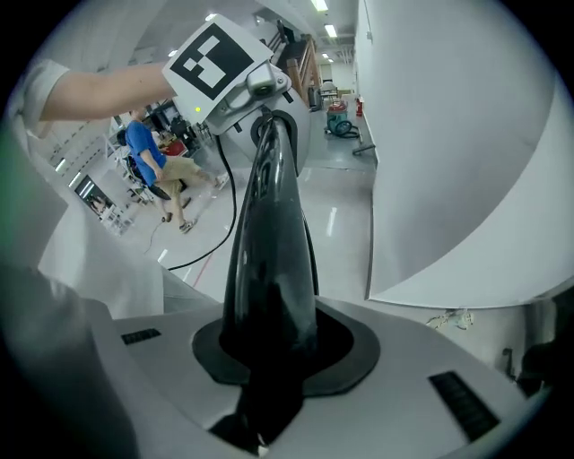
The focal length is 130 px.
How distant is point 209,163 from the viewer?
6.849 feet

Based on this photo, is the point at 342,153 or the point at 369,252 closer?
the point at 369,252

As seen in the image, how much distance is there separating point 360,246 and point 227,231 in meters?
1.328

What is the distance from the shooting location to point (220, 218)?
1.580 metres

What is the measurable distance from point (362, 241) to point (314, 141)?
1511 mm

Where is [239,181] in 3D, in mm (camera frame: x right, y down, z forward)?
(-727, -668, 1840)

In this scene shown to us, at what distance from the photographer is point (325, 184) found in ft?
4.644

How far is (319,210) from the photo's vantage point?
1.325 meters

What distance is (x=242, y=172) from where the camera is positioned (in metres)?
1.673

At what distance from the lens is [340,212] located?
126.2cm

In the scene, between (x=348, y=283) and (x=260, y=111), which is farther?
(x=348, y=283)

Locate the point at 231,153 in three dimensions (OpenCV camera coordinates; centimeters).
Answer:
(-99.2, -127.9, 207.3)

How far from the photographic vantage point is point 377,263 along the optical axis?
2.526 ft

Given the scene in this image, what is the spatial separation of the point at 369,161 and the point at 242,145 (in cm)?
149.8

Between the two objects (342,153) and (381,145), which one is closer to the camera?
(381,145)

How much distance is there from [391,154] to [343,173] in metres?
0.542

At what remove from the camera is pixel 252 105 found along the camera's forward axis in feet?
0.385

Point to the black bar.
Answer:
[270,242]
